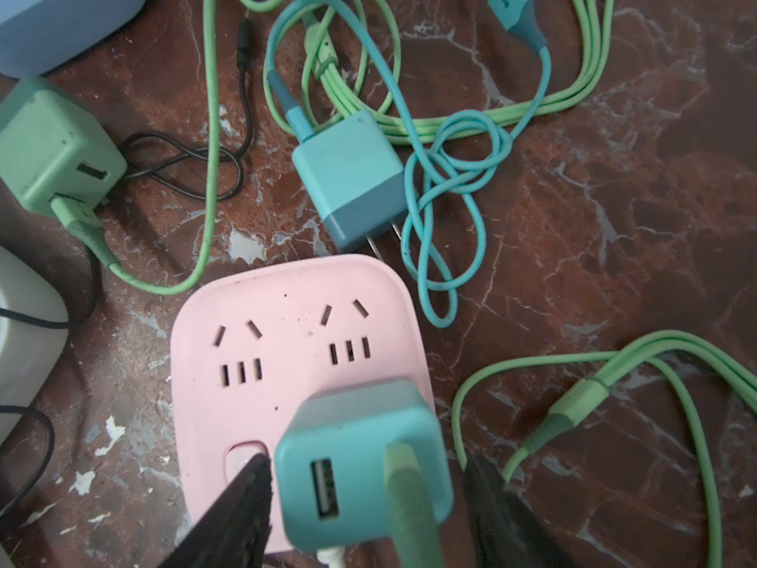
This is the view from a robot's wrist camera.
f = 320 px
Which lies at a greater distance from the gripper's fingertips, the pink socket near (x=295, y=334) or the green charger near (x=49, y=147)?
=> the green charger
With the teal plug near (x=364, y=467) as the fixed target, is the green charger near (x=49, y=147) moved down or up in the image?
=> down
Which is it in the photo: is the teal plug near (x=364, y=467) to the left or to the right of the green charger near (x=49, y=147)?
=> right
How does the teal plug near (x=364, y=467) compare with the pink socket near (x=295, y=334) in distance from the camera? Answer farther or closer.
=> closer
